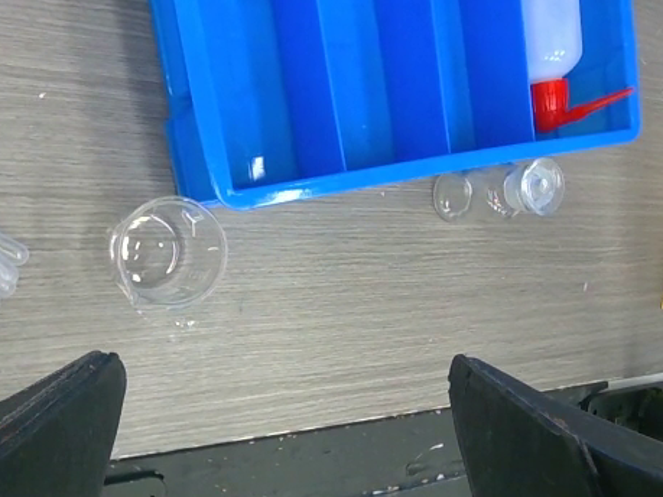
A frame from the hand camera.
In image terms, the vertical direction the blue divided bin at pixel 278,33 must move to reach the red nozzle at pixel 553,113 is down.
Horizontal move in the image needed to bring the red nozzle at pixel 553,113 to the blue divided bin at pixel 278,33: left.
